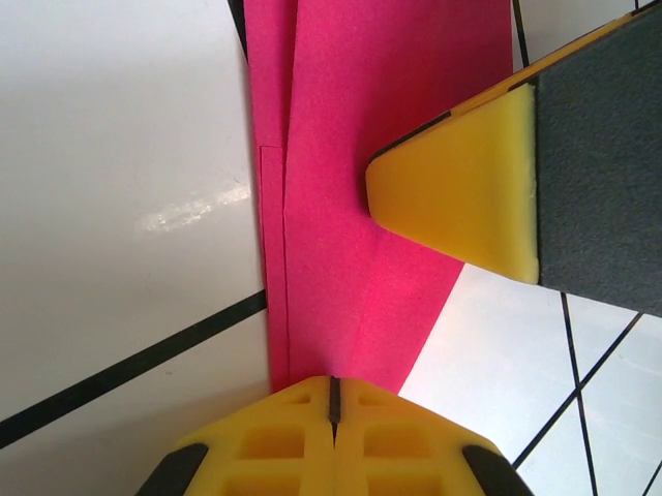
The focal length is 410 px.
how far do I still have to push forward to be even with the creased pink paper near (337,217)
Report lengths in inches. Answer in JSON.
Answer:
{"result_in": 0.8}
